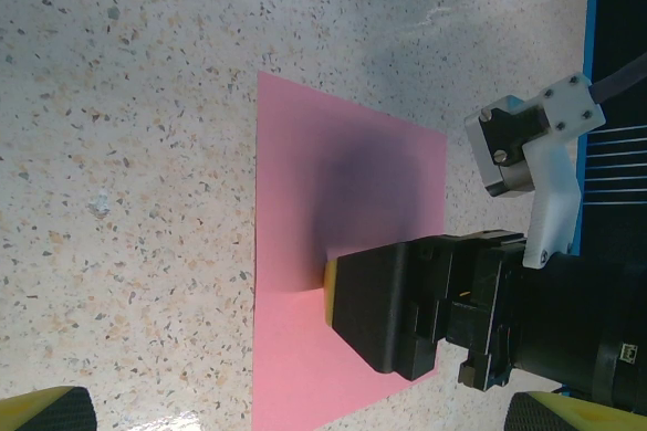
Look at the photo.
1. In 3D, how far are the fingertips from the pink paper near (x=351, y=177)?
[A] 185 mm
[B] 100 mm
A
